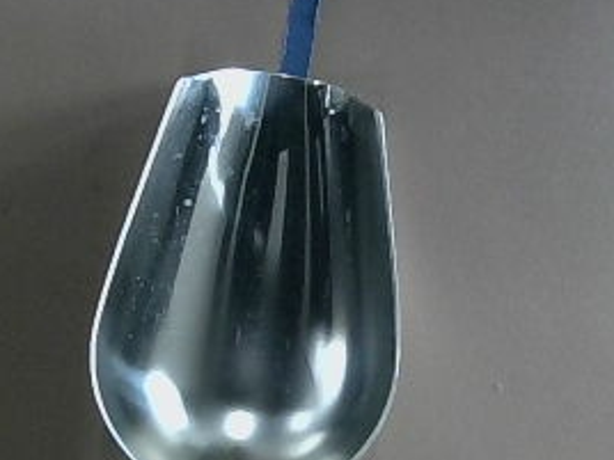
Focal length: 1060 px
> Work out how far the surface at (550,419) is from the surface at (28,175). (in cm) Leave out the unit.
20.7
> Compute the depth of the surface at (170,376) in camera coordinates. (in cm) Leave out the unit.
33.9
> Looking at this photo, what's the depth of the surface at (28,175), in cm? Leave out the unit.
37.9
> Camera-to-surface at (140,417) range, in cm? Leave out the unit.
33.2
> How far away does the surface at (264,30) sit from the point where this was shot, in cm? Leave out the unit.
38.3
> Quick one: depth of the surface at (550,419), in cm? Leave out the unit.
37.9
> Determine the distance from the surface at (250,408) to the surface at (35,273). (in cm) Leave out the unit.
9.8
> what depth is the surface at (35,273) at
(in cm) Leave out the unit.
37.7
